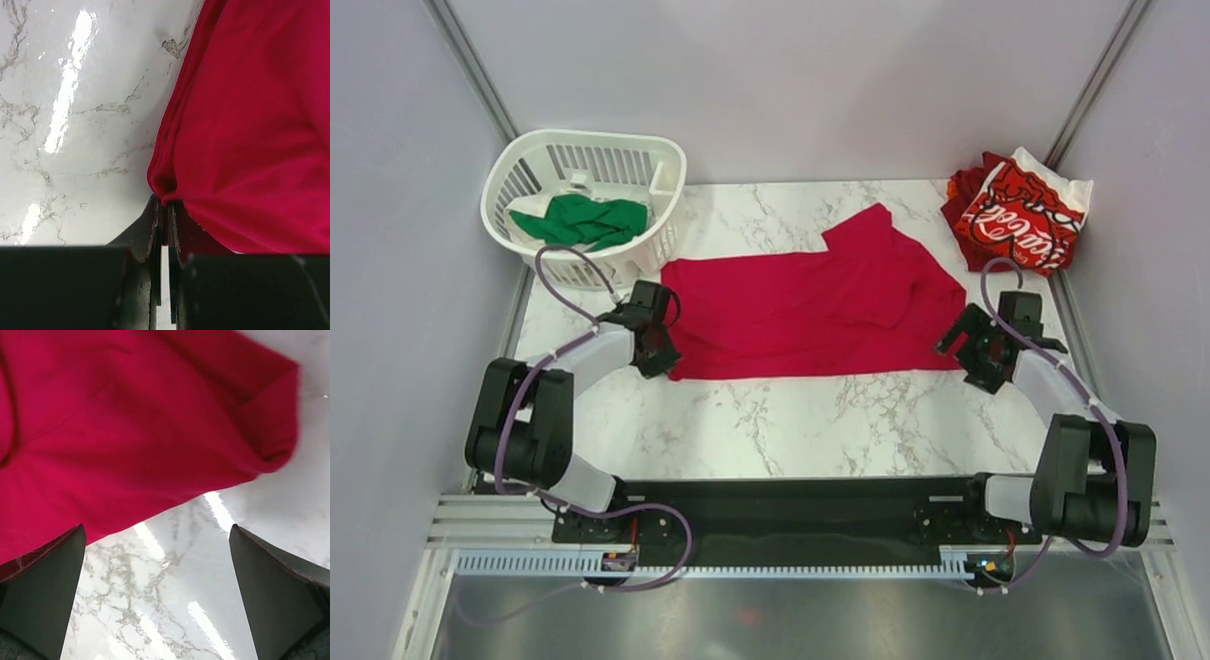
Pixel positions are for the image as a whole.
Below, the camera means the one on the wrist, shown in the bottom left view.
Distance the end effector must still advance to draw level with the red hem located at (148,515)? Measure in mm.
Looks like 28 mm.
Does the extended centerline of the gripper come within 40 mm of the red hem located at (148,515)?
Yes.
